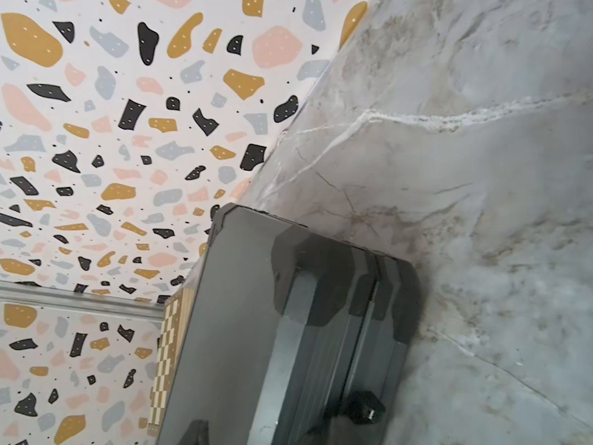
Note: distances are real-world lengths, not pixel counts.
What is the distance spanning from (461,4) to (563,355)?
24.7cm

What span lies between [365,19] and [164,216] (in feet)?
1.545

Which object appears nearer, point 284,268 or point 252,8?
point 284,268

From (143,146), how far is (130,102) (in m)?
0.076

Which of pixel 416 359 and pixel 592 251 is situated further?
pixel 416 359

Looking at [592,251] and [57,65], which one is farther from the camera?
[57,65]

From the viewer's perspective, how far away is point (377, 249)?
0.325 m

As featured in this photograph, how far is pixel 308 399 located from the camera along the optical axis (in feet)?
0.747

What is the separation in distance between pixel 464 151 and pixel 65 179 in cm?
59.7

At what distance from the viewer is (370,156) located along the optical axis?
360 mm

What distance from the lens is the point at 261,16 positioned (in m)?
0.450

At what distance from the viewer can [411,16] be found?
1.159 ft

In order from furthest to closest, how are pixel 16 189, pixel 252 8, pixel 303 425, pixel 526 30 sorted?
1. pixel 16 189
2. pixel 252 8
3. pixel 526 30
4. pixel 303 425

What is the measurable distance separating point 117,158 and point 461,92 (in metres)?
0.501

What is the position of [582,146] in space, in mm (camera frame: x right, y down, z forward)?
(151, -37, 210)

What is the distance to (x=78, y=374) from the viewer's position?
31.09 inches

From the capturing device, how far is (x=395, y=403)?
0.273m

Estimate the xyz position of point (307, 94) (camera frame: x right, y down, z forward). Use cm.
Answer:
(1.4, -17.0, 53.8)

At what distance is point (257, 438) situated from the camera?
0.223 meters

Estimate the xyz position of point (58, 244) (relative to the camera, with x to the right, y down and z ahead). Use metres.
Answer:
(-0.478, 0.041, 0.712)

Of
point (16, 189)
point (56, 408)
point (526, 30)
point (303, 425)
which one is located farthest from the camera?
point (56, 408)

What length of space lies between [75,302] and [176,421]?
0.631 meters

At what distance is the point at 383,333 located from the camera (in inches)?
9.72
